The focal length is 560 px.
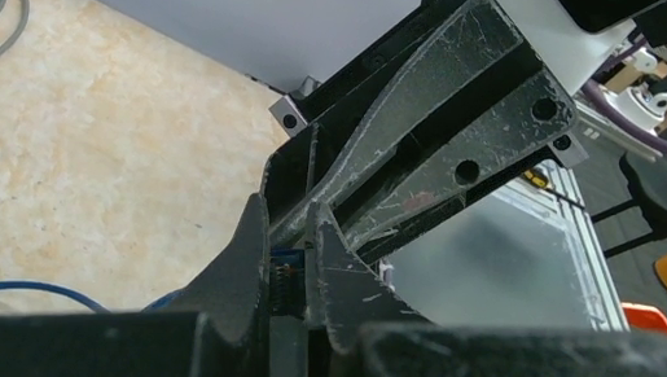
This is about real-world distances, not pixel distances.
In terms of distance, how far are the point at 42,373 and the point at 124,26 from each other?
77.2 cm

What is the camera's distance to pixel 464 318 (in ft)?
2.395

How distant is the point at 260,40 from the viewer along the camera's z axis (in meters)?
0.829

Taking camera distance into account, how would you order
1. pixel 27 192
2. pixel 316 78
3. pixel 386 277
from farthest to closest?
pixel 316 78
pixel 386 277
pixel 27 192

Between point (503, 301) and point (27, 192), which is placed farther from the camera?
point (503, 301)

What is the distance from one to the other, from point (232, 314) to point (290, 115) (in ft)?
0.539

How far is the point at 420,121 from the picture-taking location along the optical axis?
0.184 meters

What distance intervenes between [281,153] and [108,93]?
49.7 centimetres

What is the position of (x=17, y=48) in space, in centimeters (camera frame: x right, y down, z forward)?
(-36.2, -15.9, 60.3)

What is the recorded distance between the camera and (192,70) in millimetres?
740

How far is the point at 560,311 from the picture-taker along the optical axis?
85.1 cm

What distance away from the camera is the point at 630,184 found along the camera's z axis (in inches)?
76.91

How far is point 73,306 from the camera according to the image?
47.5 centimetres

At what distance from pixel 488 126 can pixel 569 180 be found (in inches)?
41.06

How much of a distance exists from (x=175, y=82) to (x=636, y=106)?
1.138 m

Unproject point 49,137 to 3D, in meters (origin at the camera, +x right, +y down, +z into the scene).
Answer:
(-0.296, -0.052, 0.559)

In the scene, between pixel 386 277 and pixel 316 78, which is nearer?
pixel 386 277

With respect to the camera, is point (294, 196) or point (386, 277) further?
point (386, 277)

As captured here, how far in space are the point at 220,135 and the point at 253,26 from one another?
0.695 feet

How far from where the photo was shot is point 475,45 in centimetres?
18.3

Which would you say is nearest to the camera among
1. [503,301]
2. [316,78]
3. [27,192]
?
[27,192]

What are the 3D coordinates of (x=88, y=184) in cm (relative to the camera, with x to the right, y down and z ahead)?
(-24.9, -0.4, 55.2)

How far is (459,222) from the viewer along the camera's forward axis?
852mm
